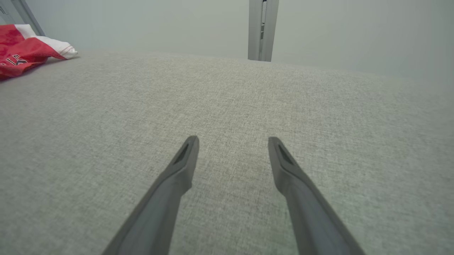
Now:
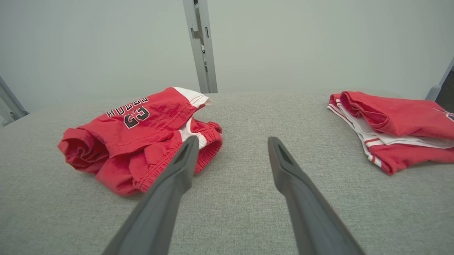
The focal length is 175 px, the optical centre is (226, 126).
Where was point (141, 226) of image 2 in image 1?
on the gripper
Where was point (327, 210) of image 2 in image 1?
on the gripper
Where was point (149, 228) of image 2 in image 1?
on the gripper
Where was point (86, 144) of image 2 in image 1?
out of view
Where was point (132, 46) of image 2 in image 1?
out of view
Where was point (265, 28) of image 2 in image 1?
out of view
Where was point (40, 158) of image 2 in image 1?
out of view
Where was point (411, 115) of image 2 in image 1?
out of view
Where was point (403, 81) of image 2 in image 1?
out of view
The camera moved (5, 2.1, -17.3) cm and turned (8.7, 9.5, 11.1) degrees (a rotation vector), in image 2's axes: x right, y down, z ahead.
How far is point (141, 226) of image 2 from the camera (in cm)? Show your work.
Match in image 1: it moves with the camera, so can't triangulate
Estimated depth ≈ 5.6 cm
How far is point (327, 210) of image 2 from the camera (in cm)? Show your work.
Match in image 1: it moves with the camera, so can't triangulate
Estimated depth ≈ 6.1 cm
